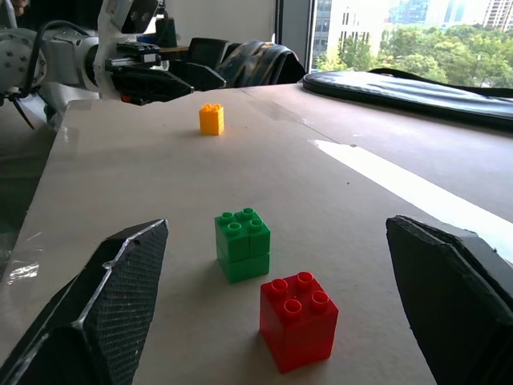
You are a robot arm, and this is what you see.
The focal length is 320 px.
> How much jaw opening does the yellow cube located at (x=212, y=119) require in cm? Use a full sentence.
To fit around the yellow cube located at (x=212, y=119), the fingers should spread 3.8cm.
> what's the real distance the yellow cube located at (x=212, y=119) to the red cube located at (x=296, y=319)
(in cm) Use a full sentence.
In the real scene, the yellow cube located at (x=212, y=119) and the red cube located at (x=296, y=319) are separated by 37.8cm, point to point.
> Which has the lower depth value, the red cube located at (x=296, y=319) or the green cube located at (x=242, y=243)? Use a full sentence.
Looking at the red cube located at (x=296, y=319) and the green cube located at (x=242, y=243), the camera sits closer to the red cube.
